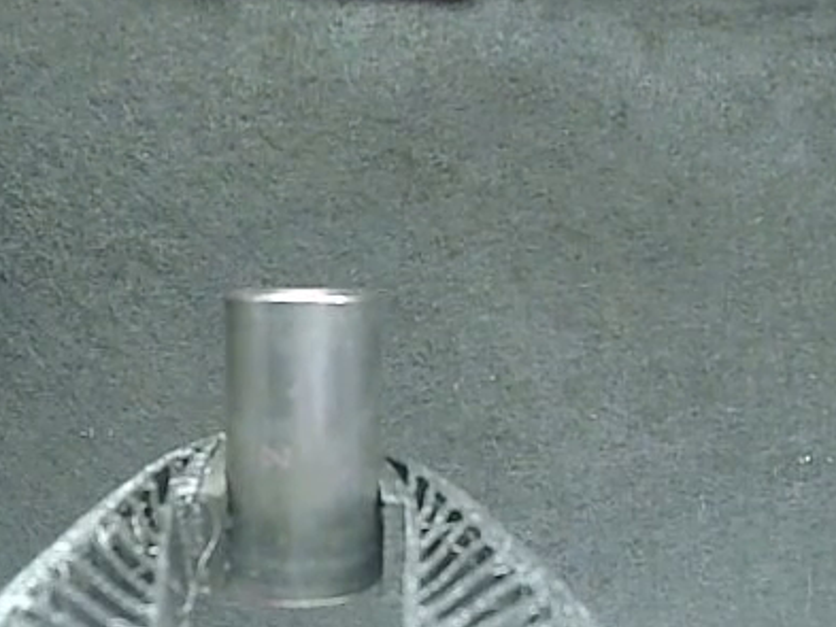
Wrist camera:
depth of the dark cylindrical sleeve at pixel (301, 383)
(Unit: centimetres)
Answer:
11.2 cm
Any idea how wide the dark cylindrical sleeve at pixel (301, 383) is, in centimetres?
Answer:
1.8 cm
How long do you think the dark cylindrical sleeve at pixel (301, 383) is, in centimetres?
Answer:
3.8 cm
